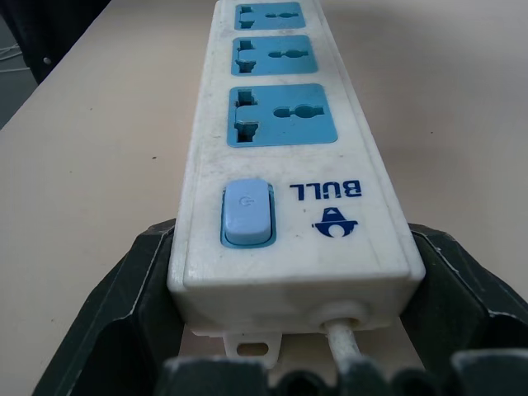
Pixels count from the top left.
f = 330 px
camera range to the pale blue switch at pixel (246, 214) ... 0.072m.
width (the pale blue switch at pixel (246, 214)) ... 0.011m.
